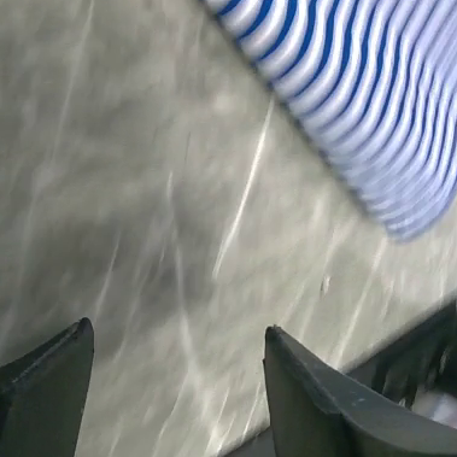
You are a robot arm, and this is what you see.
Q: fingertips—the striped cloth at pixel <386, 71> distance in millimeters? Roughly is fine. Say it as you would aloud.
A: One hundred thirty-four millimetres
